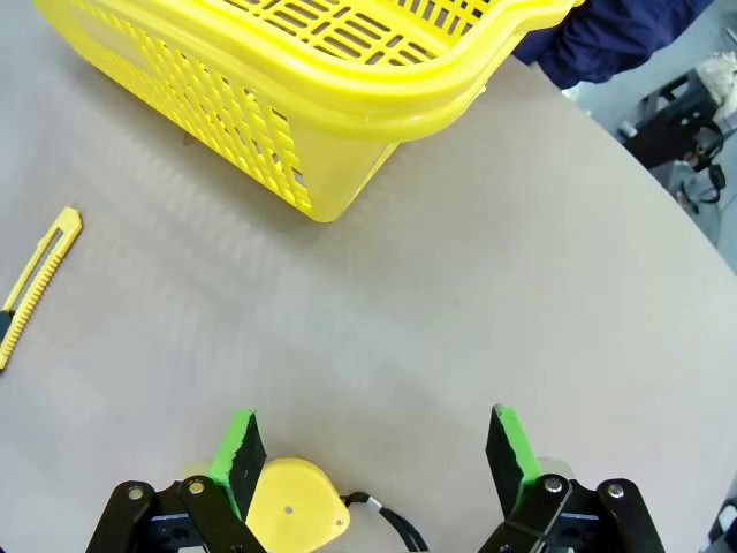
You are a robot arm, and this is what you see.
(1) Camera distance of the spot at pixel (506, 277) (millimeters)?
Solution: about 275 millimeters
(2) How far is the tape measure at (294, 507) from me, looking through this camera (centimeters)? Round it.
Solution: about 21 centimeters
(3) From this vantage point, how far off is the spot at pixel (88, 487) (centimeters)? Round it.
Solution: about 21 centimeters
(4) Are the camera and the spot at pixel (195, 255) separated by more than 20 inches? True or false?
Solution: false
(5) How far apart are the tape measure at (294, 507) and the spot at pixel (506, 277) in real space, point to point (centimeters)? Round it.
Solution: about 20 centimeters
